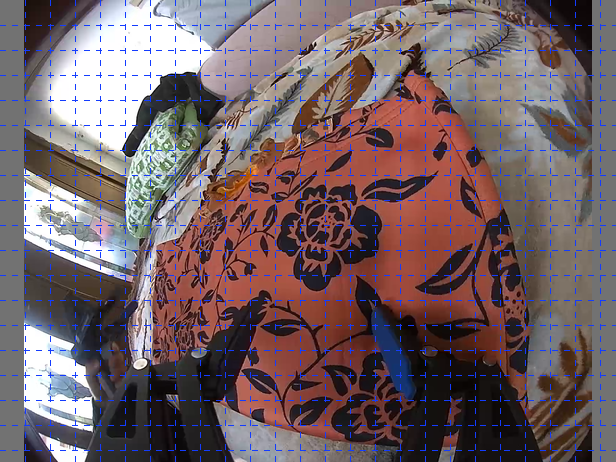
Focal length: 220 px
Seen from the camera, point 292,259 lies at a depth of 154 mm.
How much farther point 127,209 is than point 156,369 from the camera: 509 mm.
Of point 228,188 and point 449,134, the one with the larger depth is point 228,188.
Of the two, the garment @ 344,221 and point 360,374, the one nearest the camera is point 360,374.
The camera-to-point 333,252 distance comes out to 136 mm.
